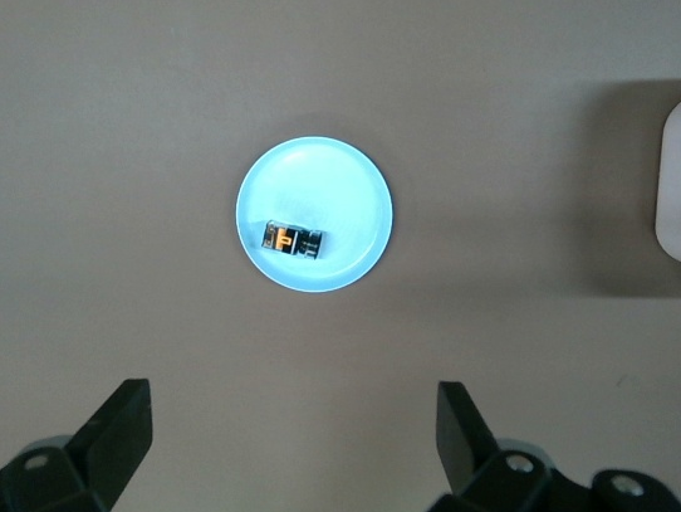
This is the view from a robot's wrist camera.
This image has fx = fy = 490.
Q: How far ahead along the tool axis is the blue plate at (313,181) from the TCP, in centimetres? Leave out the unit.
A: 43.4
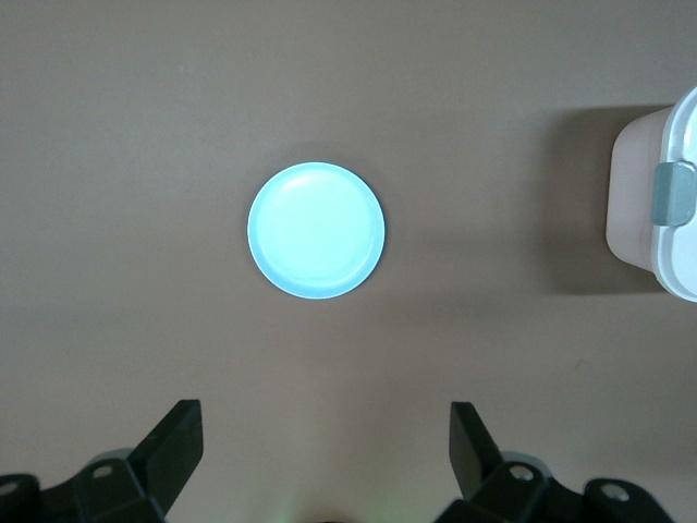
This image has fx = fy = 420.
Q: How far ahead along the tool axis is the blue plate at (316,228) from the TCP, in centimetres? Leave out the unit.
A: 43.2
